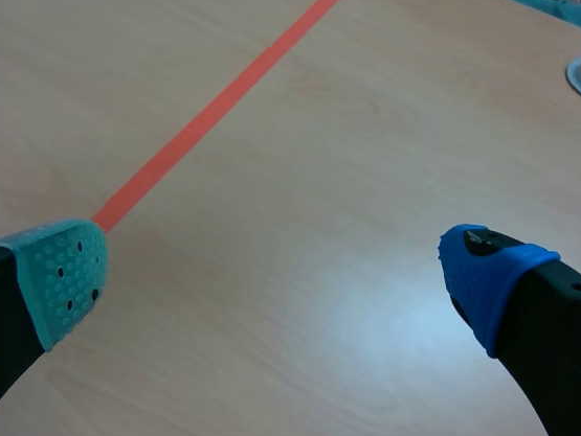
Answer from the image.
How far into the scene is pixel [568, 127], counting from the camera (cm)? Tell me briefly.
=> Pixel [568, 127] sits about 41.2 centimeters away.
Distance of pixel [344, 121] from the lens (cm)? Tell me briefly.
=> Somewhere near 39.8 centimeters.
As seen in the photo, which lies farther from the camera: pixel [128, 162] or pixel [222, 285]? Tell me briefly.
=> My answer is pixel [128, 162].
